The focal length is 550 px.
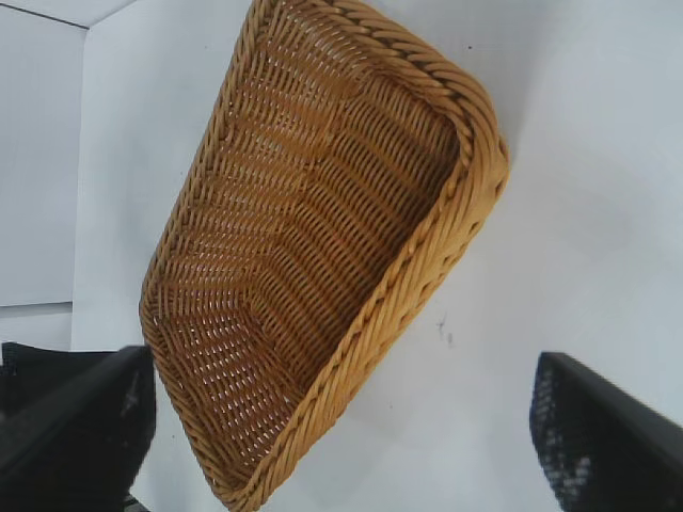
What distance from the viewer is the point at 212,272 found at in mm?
399

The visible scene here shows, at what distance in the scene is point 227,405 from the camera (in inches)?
14.31

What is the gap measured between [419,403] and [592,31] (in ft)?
0.713

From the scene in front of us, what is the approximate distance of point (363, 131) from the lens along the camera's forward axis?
351 millimetres

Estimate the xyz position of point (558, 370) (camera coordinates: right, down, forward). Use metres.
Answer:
(0.041, 0.026, 0.112)

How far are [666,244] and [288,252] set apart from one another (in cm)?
23.8

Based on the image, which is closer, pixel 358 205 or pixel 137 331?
pixel 358 205

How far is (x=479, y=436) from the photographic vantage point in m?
0.299

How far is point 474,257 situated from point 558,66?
10.5cm

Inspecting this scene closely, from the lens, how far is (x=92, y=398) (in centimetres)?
9.3

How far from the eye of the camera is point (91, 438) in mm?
94

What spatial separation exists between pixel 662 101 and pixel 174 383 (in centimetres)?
31.8

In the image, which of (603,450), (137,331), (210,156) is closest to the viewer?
(603,450)

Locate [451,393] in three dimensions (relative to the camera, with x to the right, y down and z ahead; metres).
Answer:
(0.055, 0.084, 0.311)

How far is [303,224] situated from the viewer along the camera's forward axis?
38.6 centimetres

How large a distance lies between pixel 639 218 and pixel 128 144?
1.661 ft

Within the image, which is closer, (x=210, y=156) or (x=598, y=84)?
(x=598, y=84)

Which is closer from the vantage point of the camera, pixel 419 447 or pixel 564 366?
pixel 564 366

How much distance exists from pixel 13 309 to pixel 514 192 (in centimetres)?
60.8

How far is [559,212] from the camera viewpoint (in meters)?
0.274

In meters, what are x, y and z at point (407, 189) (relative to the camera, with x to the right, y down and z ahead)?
(0.031, -0.033, 0.329)

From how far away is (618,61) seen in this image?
0.848 ft

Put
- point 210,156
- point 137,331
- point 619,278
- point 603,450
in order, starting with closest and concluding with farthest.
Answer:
point 603,450, point 619,278, point 210,156, point 137,331
